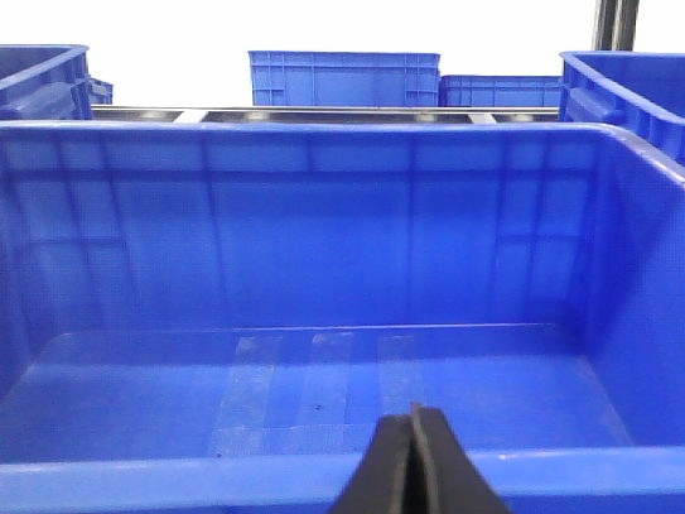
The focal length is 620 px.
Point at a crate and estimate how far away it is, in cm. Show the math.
Location: (286, 78)
Edges: (252, 78), (438, 80)
Size in pixels = sqrt((438 - 252)**2 + (80 - 78)**2) = 186 px
Actual size ~ 43.1 cm
Distance = focal length * actual size / size in pixels = 620 * 43.1 / 186 = 143.7 cm
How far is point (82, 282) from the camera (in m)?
0.46
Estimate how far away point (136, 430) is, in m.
0.39
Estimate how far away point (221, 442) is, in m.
0.38
